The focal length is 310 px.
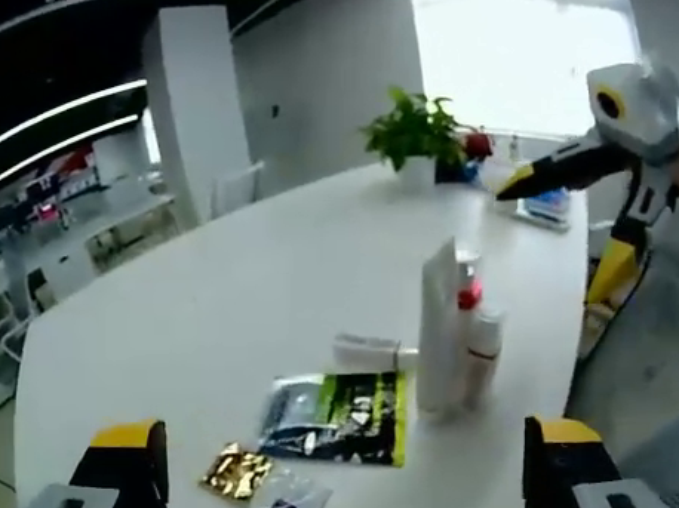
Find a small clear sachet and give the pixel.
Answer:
[289, 504]

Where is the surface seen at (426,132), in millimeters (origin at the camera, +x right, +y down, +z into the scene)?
(285, -407, 961)

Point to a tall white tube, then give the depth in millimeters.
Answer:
(439, 328), 211 millimeters

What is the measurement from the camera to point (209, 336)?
46.1 centimetres

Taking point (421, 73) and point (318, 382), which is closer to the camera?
point (318, 382)

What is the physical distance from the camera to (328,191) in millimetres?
1223

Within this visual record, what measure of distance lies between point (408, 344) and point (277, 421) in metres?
0.191

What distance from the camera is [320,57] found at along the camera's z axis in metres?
2.429

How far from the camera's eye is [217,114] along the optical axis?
2405mm

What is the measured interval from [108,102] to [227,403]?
5621 mm

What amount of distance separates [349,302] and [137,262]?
0.772m

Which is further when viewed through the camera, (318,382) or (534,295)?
(534,295)

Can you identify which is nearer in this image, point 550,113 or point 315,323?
point 315,323

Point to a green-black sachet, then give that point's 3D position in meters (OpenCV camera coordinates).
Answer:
[335, 418], at (-0.003, 0.170, 0.294)

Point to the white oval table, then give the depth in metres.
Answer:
(200,310), 0.540 metres

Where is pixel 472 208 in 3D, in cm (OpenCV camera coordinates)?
(38.3, -14.0, 85.1)

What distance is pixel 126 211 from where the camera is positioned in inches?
83.89

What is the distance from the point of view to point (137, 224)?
382.5 cm

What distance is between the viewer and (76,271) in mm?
1573

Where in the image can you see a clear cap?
[467,264]

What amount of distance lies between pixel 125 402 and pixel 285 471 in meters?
0.274

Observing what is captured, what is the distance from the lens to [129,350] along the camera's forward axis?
1.469 feet

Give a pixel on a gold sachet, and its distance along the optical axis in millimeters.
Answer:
(234, 471), 244 millimeters
